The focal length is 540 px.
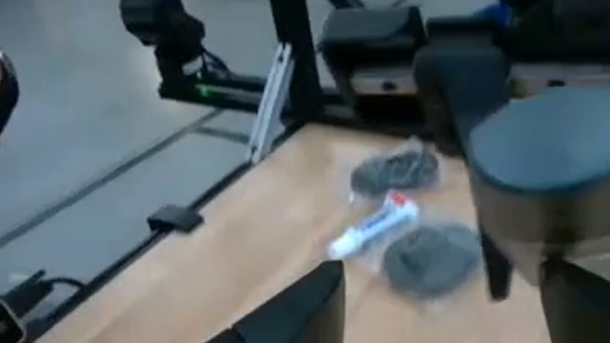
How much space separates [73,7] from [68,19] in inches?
12.96

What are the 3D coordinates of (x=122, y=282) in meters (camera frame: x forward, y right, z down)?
(0.522, -0.165, 0.102)

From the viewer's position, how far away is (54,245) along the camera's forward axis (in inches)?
81.08

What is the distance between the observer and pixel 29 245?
208.6 cm

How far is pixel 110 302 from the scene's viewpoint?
50.0cm

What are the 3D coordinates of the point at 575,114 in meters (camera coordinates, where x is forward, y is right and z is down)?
(0.090, 0.048, -0.010)

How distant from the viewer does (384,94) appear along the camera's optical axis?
0.20 meters

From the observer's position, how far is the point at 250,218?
570 mm

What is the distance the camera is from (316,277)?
0.10 meters

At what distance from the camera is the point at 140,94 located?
10.562 feet

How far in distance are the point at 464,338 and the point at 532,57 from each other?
270 mm

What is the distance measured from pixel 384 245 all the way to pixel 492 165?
0.40 metres

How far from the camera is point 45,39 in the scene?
14.227 feet

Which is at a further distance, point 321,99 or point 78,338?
point 321,99

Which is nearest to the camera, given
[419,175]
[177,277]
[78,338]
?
[78,338]

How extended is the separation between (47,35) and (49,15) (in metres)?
0.45

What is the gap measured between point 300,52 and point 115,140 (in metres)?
2.22

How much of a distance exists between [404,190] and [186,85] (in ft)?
1.43

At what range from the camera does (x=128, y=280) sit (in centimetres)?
52.2

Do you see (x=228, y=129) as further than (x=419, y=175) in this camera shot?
Yes

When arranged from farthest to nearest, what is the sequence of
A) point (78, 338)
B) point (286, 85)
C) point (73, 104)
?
1. point (73, 104)
2. point (286, 85)
3. point (78, 338)

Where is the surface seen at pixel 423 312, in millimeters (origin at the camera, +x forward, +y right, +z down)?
(413, 94, 111)

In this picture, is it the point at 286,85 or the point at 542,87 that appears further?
the point at 286,85
